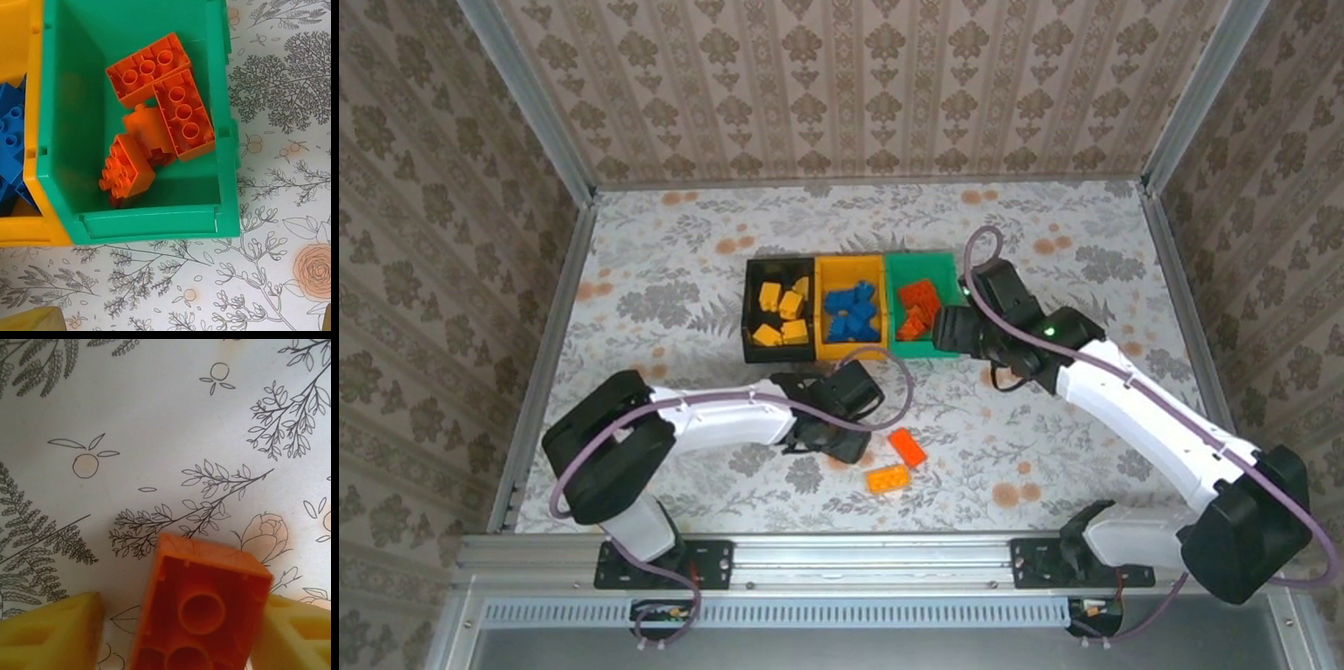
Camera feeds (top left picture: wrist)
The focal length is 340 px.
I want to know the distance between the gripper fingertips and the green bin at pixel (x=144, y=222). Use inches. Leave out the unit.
5.5
